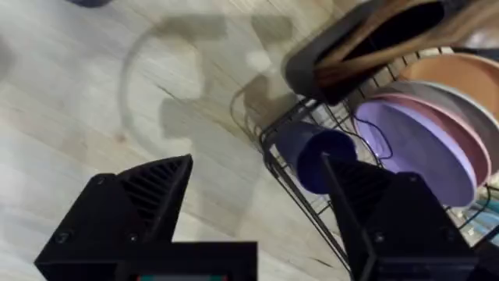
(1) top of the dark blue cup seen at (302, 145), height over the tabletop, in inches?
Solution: It reaches 5.0 in.
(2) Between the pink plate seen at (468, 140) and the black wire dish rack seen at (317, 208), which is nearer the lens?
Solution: The pink plate, it seems.
